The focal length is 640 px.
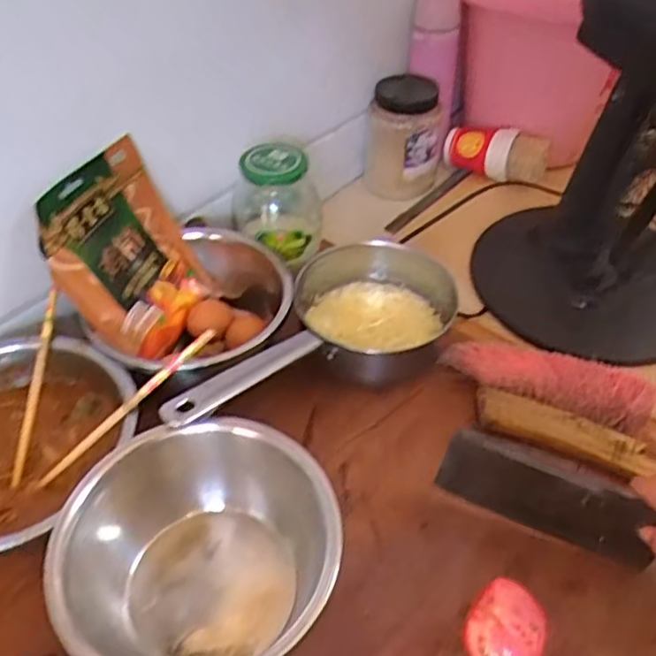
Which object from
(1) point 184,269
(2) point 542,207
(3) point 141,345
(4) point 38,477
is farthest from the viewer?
(2) point 542,207

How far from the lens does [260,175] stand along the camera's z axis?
64.3 centimetres

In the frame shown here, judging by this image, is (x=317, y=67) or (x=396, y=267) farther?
(x=317, y=67)

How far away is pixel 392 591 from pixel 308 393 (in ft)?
0.662

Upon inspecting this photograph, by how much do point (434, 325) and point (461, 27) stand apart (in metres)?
0.446

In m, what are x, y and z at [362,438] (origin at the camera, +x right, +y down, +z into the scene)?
(0.032, 0.104, 0.601)

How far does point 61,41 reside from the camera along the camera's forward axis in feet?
3.274

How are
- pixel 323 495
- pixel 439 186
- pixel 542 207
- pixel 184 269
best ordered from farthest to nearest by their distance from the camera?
1. pixel 439 186
2. pixel 542 207
3. pixel 184 269
4. pixel 323 495

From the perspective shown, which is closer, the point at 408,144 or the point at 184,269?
the point at 184,269

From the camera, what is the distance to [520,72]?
928 millimetres

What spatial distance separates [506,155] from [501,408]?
1.431 feet

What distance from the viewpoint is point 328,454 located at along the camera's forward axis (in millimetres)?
587

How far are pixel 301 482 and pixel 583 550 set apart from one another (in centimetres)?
23.7

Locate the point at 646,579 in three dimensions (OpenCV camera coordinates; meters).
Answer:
(0.252, 0.199, 0.506)

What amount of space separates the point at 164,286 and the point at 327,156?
1.206 ft

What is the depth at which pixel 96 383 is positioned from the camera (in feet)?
1.941

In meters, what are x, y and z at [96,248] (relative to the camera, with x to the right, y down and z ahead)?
(-0.215, -0.074, 0.595)

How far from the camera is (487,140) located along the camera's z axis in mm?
885

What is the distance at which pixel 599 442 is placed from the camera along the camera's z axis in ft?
1.893

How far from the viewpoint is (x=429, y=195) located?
897mm

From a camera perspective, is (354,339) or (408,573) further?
(354,339)

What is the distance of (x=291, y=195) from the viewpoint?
724 millimetres

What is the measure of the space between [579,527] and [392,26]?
2.114 feet
